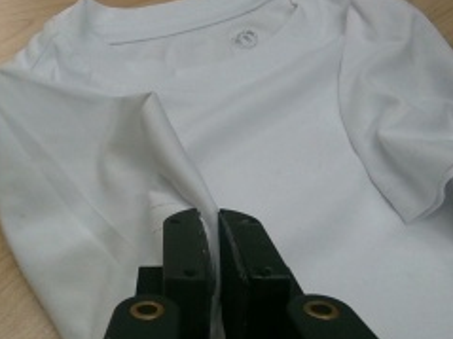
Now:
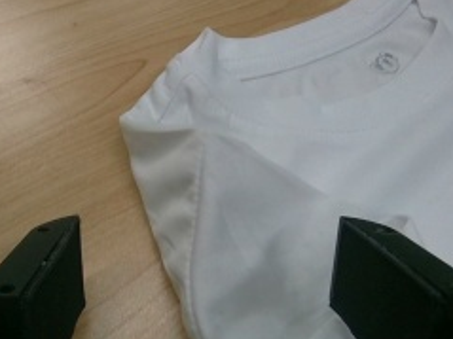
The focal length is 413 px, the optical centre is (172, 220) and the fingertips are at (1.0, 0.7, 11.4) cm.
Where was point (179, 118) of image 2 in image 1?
[47, 70]
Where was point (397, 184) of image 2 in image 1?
[222, 136]
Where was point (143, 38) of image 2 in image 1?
[34, 1]
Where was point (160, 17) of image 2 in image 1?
out of view
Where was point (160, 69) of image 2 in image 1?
[39, 28]
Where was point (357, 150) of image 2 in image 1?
[196, 107]
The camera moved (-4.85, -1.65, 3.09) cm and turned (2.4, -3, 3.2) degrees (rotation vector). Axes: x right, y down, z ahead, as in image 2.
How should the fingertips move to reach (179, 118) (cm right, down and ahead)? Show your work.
Same point in image 1: (47, 70)
Lens distortion: small
Without the rotation = (47, 70) rotated by (-2.4, 3, -3.2) degrees = (64, 98)
Shift in x = 64 - 179 = -115 px
Pixels from centre = 64 - 172 = -108 px
Depth = (focal length * move right - pixels from centre * move ahead) / shift = (413 * (-4.85) - (-108) * 3.09) / (-115) = (-2003.05 - (-333.72)) / (-115) = -1669.33 / (-115) = 14.5 cm
Right of the camera = (x - centre x) * depth / focal length = (179 - 172) * 14.5 / 413 = 0.2 cm
Down from the camera = (y - centre y) * depth / focal length = (118 - 220) * 14.5 / 413 = -3.6 cm
Offset = (right, down, depth) - fingertips = (0.2, -3.6, 14.5) - (1.0, 0.7, 11.4) = (-0.8, -4.3, 3.1) cm
Between the fingers? no
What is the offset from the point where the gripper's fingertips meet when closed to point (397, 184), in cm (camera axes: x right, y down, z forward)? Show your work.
Same point in image 1: (222, 136)
Lens distortion: small
Without the rotation = (222, 136) rotated by (-2.4, 3, -3.2) degrees = (239, 150)
Shift in x = 239 - 397 = -158 px
Pixels from centre = 239 - 172 = 67 px
Depth = (focal length * move right - pixels from centre * move ahead) / shift = (413 * (-4.85) - 67 * 3.09) / (-158) = (-2003.05 - 207.03) / (-158) = -2210.08 / (-158) = 14.0 cm
Right of the camera = (x - centre x) * depth / focal length = (397 - 172) * 14.0 / 413 = 7.6 cm
Down from the camera = (y - centre y) * depth / focal length = (184 - 220) * 14.0 / 413 = -1.2 cm
Offset = (right, down, depth) - fingertips = (7.6, -1.2, 14.0) - (1.0, 0.7, 11.4) = (6.6, -1.9, 2.6) cm
Between the fingers? no
